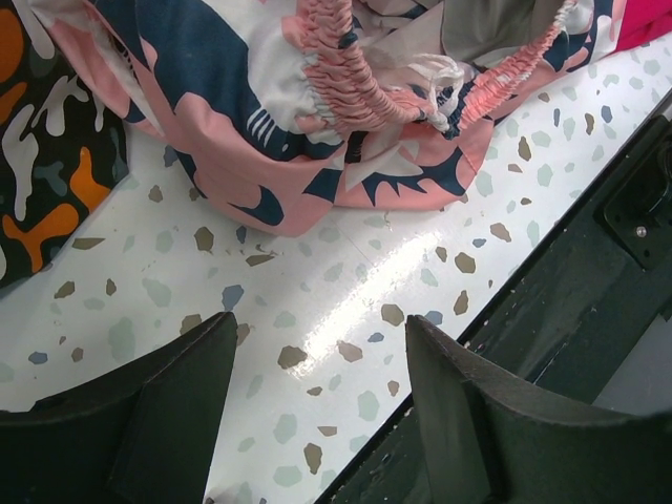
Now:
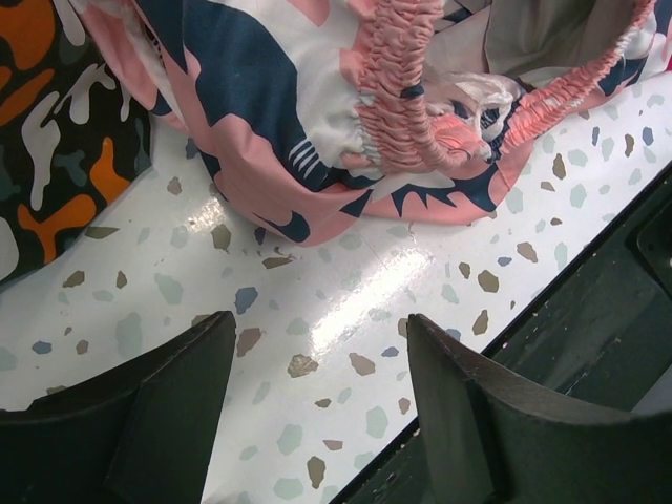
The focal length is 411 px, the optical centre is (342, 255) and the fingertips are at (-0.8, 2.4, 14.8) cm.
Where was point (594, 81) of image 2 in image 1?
[539, 54]
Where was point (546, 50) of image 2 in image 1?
[500, 38]
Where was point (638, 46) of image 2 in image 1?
[579, 21]
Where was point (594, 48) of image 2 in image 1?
[541, 31]
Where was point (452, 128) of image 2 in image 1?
[406, 97]
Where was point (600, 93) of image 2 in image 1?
[549, 69]
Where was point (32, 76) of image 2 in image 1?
[5, 89]
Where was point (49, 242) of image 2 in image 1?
[36, 250]
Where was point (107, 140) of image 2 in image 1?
[84, 149]
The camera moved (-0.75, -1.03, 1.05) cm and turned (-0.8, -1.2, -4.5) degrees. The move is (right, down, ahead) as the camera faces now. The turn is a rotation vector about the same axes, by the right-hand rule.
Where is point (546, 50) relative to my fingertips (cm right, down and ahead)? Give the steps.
Same point in image 1: (500, 38)
Lens distortion: small
Without the rotation = (500, 38) rotated by (0.8, 1.2, 4.5) degrees = (528, 42)
Shift in x = 528 - 546 = -18 px
Pixels from centre = 528 - 342 = 186 px
Depth = (focal length * move right - pixels from centre * move ahead) / shift = (411 * (-0.75) - 186 * 1.05) / (-18) = (-308.25 - 195.3) / (-18) = -503.55 / (-18) = 28.0 cm
Right of the camera ≈ 14.1 cm
Down from the camera ≈ -14.2 cm
From the fingertips = (right, down, depth) - fingertips = (14.1, -14.2, 28.0) - (-0.8, 2.4, 14.8) = (14.9, -16.6, 13.2) cm
If I closed now, would that point be between the fingertips? no
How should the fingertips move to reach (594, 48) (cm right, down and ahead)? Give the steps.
Same point in image 1: (541, 31)
Lens distortion: small
Without the rotation = (541, 31) rotated by (0.8, 1.2, 4.5) degrees = (571, 38)
Shift in x = 571 - 594 = -23 px
Pixels from centre = 571 - 342 = 229 px
Depth = (focal length * move right - pixels from centre * move ahead) / shift = (411 * (-0.75) - 229 * 1.05) / (-23) = (-308.25 - 240.45) / (-23) = -548.7 / (-23) = 23.9 cm
Right of the camera ≈ 14.9 cm
Down from the camera ≈ -12.3 cm
From the fingertips = (right, down, depth) - fingertips = (14.9, -12.3, 23.9) - (-0.8, 2.4, 14.8) = (15.7, -14.7, 9.1) cm
If I closed now, would that point be between the fingertips? no
